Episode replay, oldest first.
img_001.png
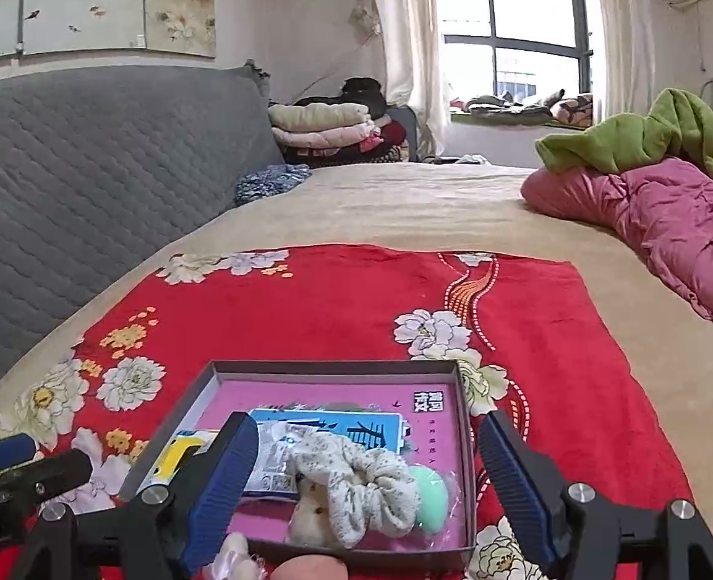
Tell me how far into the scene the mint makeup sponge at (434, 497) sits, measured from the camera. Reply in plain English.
23.0 centimetres or so.

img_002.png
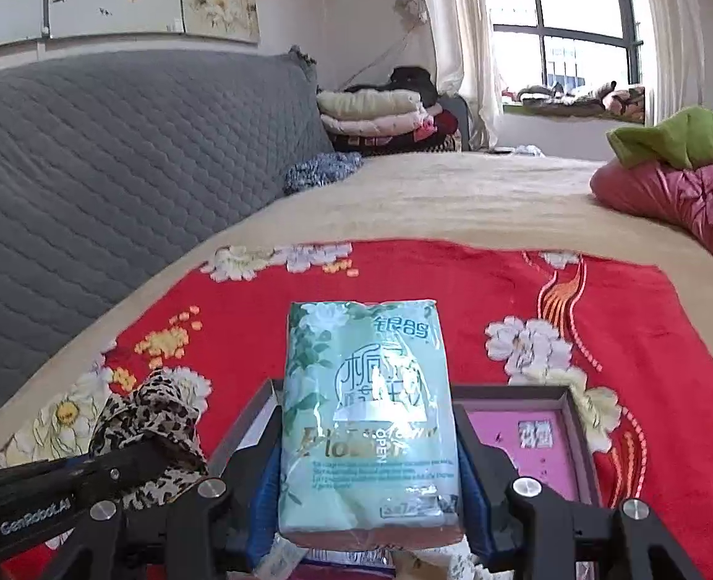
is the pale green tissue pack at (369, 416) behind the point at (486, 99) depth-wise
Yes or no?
no

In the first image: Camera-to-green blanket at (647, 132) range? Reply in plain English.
Depth: 72.1 centimetres.

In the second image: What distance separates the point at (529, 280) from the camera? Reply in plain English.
About 50.1 centimetres from the camera.

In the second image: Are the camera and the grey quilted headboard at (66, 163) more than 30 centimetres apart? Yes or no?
yes

